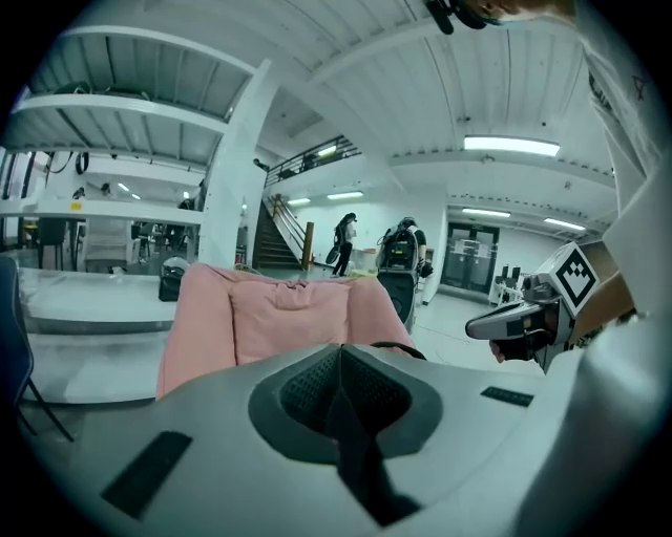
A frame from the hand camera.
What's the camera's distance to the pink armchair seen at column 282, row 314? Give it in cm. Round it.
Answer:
41
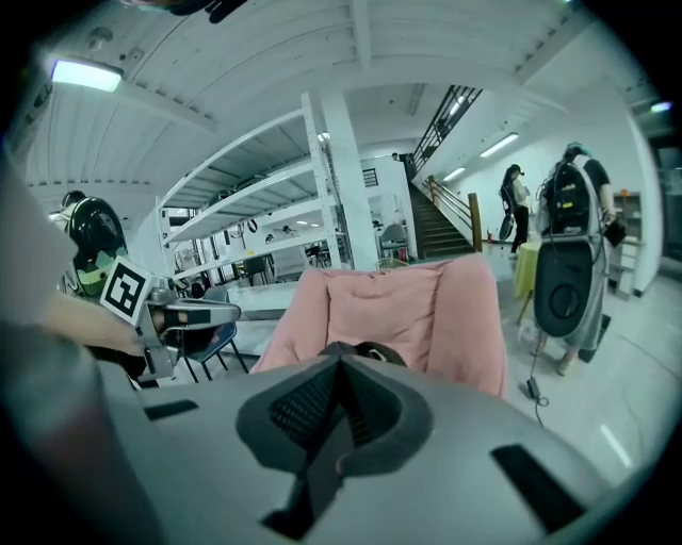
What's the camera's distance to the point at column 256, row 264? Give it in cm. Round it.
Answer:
312
